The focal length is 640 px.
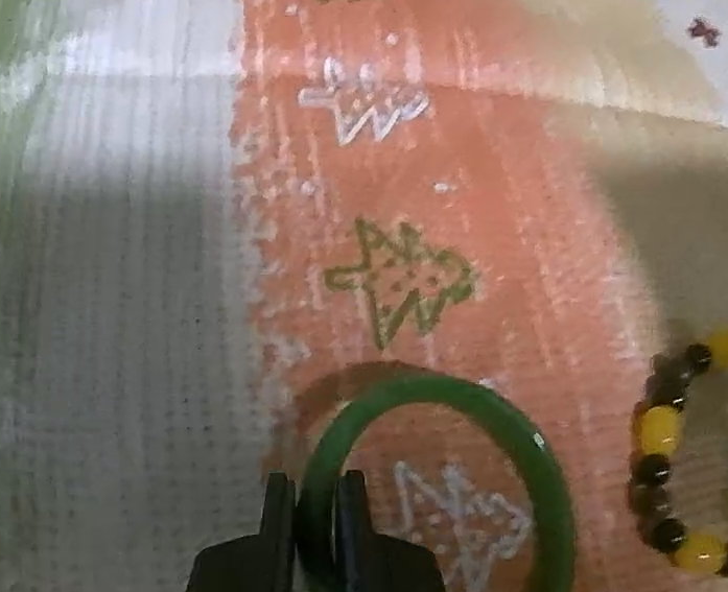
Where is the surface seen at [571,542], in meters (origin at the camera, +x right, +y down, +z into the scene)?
(0.053, 0.060, 0.146)

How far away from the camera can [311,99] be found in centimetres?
20.2

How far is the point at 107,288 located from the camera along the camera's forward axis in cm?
15.6

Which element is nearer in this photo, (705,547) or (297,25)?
(705,547)

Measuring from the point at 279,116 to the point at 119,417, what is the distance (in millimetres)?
106

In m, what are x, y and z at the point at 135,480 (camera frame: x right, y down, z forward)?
(-0.052, 0.042, 0.135)

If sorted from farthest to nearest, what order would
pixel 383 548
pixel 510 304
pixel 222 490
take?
pixel 510 304 → pixel 222 490 → pixel 383 548

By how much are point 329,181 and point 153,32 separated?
0.286 feet

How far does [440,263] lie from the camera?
0.181 m

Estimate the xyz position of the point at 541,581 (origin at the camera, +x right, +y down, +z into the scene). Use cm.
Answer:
(4.5, 6.9, 14.2)

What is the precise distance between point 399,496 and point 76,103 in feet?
0.498

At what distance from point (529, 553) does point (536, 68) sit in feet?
0.584

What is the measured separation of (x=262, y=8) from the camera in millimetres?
219

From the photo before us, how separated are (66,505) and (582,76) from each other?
23.5 centimetres

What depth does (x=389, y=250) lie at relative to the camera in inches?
7.07

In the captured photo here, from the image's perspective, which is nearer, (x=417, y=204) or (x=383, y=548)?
(x=383, y=548)

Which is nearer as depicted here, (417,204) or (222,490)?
(222,490)

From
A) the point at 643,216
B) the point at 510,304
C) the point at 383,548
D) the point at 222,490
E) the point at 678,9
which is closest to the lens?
the point at 383,548

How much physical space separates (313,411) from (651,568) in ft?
0.331

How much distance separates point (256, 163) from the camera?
18.5 centimetres

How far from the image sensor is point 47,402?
5.44 inches

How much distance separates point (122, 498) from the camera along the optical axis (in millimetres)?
132

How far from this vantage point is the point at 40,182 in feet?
0.547
